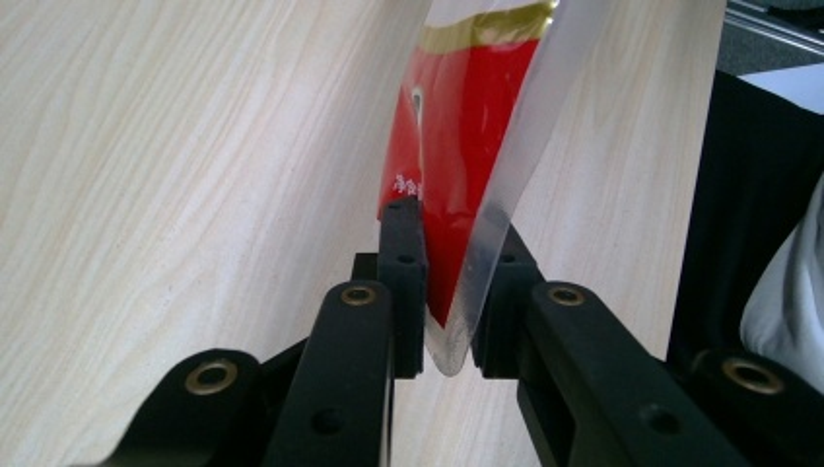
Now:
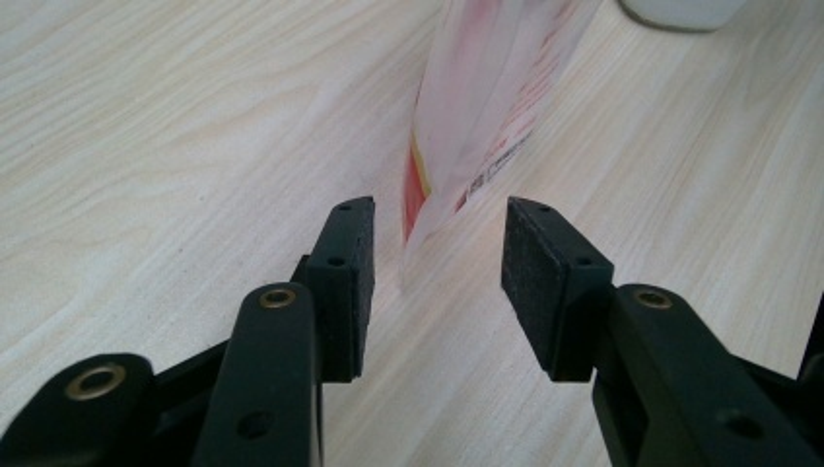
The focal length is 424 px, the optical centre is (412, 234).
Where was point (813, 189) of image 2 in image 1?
[661, 195]
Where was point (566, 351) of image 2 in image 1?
on the gripper
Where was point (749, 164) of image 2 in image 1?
[605, 190]
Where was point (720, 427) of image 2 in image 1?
on the gripper
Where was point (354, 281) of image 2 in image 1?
on the gripper
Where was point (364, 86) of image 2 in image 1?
[255, 249]
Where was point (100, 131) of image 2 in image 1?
[47, 389]
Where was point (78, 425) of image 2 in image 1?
on the gripper
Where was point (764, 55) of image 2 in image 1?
[605, 60]
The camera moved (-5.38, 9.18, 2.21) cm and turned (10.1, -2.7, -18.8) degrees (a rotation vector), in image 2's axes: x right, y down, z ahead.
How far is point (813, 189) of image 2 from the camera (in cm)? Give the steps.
In image 1: (661, 195)
Lens distortion: small
With the camera's turn undone = (661, 195) rotated by (-10.1, 2.7, 18.8) degrees = (680, 358)
Disparity in y = 358 - 189 = 169 px
Pixels from centre = 358 - 234 = 124 px
Depth = (focal length × move down - pixels from centre × move ahead) / disparity = (424 × 9.18 - 124 × 2.21) / 169 = (3892.32 - 274.04) / 169 = 3618.28 / 169 = 21.4 cm
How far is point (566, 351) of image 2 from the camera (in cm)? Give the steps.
In image 1: it moves with the camera, so can't triangulate
Depth ≈ 8.4 cm
